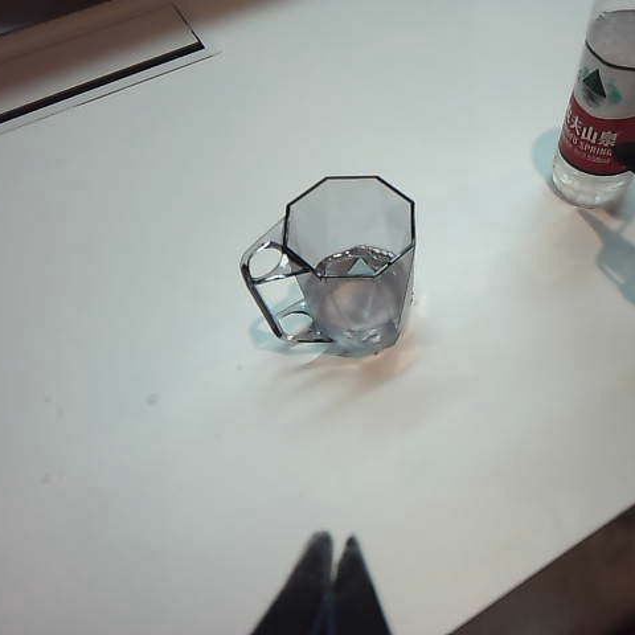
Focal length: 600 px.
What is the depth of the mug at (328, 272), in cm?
40.1
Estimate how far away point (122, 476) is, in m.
0.381
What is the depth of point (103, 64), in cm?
60.0
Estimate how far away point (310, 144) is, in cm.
53.2
